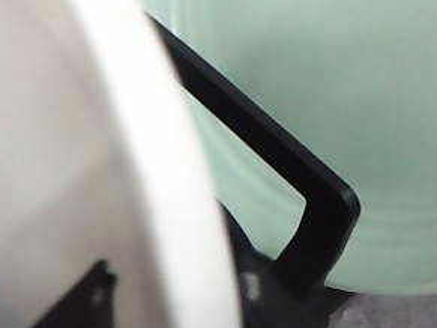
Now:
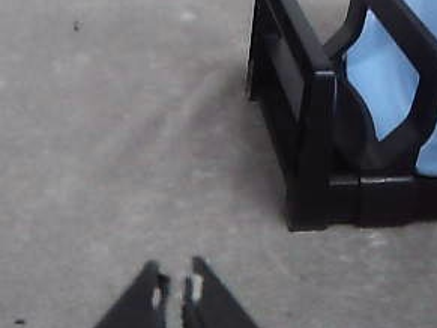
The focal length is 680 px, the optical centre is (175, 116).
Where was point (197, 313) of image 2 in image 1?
on the gripper
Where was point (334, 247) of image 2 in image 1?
out of view
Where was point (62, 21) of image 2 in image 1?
out of view
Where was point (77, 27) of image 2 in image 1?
out of view
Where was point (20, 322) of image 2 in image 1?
out of view
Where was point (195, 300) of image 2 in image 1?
on the gripper
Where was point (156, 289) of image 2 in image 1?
on the gripper
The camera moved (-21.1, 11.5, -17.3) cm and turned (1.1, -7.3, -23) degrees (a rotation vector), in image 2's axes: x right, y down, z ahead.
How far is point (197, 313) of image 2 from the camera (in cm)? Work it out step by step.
Same point in image 1: it moves with the camera, so can't triangulate
Depth ≈ 10.3 cm
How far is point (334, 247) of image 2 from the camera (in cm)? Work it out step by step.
Same point in image 1: out of view, so can't triangulate
Depth ≈ 31.8 cm
